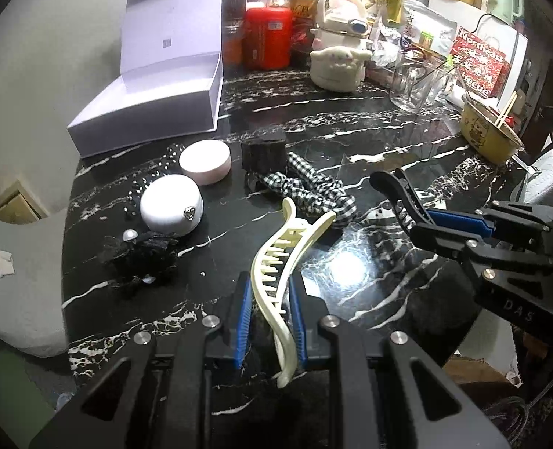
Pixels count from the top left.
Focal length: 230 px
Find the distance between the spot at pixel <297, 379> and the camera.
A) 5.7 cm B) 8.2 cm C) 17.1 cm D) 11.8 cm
D
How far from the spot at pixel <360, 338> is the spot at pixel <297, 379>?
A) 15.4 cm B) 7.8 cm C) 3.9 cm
B
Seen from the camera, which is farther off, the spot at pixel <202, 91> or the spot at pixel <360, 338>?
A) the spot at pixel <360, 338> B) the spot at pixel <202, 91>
B
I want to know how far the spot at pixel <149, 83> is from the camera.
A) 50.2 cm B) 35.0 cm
B
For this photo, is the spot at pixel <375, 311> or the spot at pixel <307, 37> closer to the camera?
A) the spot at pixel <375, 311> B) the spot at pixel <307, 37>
A
